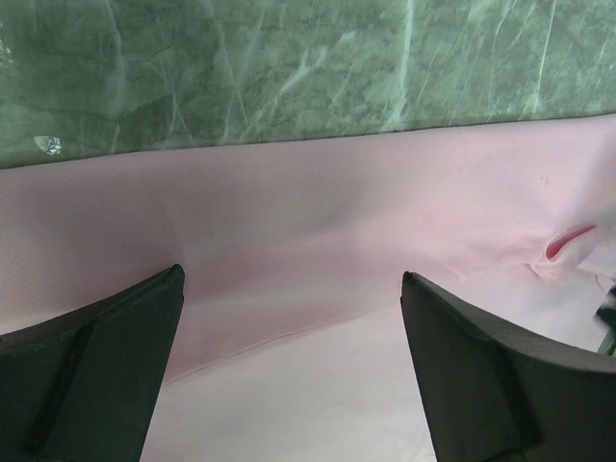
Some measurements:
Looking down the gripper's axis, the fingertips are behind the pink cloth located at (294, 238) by 3.3 centimeters.
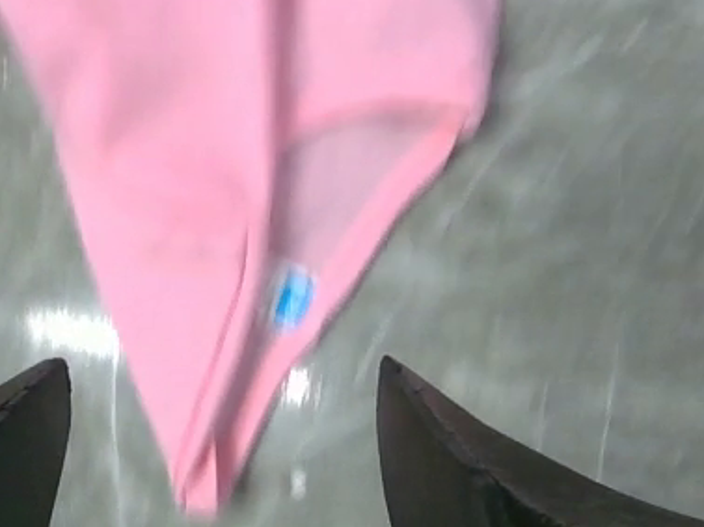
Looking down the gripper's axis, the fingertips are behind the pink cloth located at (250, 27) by 17.4 centimeters.
